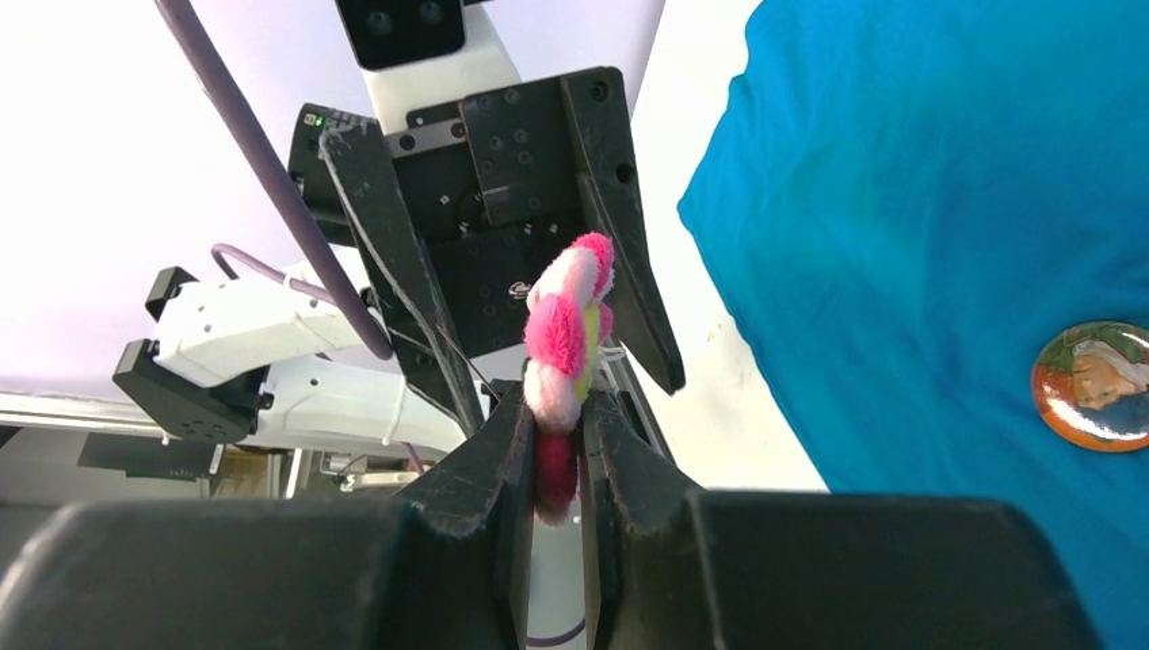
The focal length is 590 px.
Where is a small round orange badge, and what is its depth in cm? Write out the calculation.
Position in the image: (1091, 371)
Edges: (1090, 322), (1090, 448)
Size in pixels = 448 - 322 = 126 px
True size: about 4.3 cm
Depth = focal length * true size / size in pixels = 590 * 4.3 / 126 = 20.1 cm
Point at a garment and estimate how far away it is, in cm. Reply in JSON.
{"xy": [915, 203], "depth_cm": 28.5}
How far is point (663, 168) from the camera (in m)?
0.612
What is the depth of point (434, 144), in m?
0.213
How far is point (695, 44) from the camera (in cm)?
57.5
